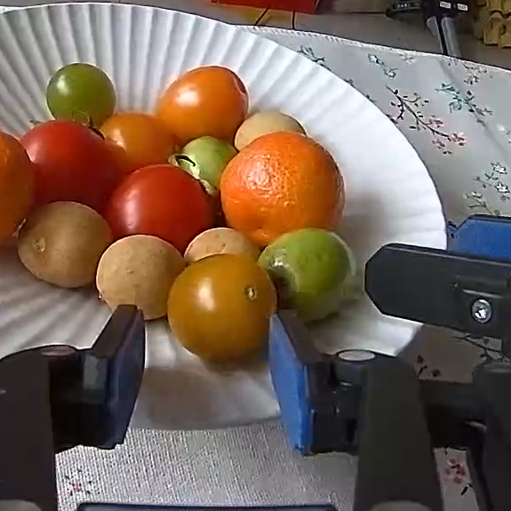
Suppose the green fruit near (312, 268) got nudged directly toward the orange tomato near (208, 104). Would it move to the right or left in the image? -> Left
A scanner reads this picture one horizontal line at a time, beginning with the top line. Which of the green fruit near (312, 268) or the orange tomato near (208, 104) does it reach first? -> The orange tomato
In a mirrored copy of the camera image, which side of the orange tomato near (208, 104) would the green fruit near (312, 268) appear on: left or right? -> Left
